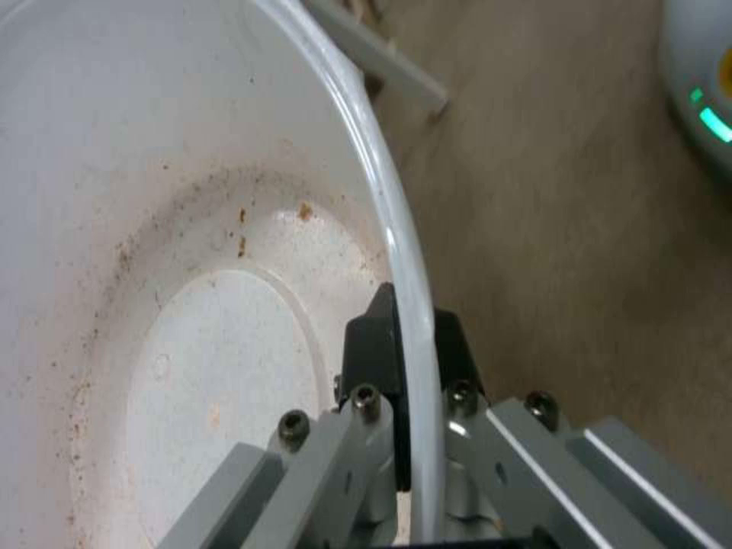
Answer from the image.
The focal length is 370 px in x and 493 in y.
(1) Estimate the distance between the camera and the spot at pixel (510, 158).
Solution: Approximately 0.984 m.
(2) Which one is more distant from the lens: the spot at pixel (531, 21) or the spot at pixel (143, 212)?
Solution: The spot at pixel (531, 21).
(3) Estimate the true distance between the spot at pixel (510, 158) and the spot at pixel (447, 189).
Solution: Approximately 0.184 m.
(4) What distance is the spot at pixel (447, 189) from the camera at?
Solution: Approximately 1.088 m.
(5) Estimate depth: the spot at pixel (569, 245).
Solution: Approximately 0.885 m.
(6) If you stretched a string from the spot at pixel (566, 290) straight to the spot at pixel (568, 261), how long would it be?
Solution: Approximately 0.053 m.
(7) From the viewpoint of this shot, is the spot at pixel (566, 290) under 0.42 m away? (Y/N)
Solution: N.
